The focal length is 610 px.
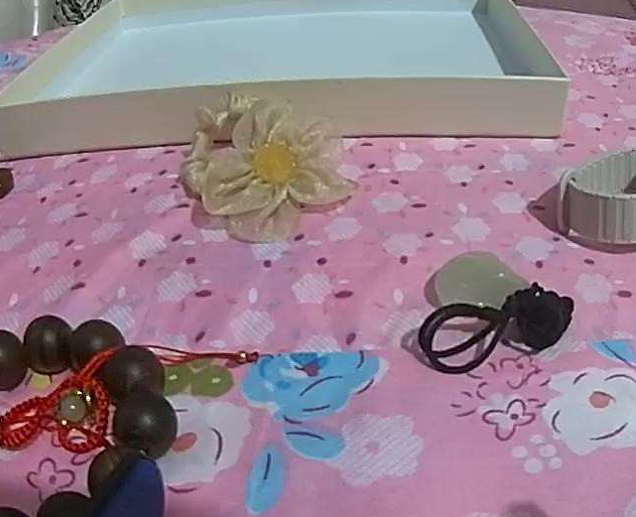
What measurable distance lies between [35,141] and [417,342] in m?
0.26

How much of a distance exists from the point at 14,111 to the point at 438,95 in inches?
9.30

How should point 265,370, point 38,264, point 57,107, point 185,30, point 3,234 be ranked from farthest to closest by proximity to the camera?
point 185,30 → point 57,107 → point 3,234 → point 38,264 → point 265,370

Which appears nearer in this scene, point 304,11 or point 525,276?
point 525,276

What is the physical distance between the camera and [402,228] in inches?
9.80

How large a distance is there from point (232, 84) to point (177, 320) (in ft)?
0.46

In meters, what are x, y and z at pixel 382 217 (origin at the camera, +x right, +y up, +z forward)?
(0.027, 0.017, 0.256)

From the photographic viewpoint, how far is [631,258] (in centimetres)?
22.3

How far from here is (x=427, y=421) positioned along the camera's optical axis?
0.17 meters

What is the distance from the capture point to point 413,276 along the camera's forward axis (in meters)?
0.23

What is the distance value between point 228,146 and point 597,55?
0.27 metres

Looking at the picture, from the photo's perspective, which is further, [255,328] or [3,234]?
[3,234]

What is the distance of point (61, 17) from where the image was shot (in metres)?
0.93

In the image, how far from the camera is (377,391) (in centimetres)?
18.2

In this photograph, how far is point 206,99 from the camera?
0.31 meters

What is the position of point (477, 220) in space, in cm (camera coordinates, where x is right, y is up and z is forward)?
(6.7, 1.6, 25.0)

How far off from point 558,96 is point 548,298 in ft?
0.49

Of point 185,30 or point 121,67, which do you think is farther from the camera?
point 185,30

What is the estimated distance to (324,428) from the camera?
0.566 feet

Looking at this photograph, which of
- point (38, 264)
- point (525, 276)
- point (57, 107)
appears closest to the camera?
point (525, 276)

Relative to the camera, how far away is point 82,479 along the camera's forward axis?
163 mm

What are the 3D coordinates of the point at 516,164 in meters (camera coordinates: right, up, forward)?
(0.097, 0.047, 0.287)
